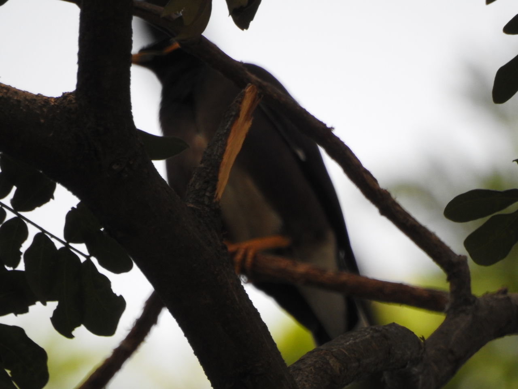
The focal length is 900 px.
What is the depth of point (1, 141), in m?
0.305
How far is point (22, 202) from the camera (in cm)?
34.3
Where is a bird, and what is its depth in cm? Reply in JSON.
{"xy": [261, 182], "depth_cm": 53.5}
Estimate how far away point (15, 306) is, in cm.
34.0
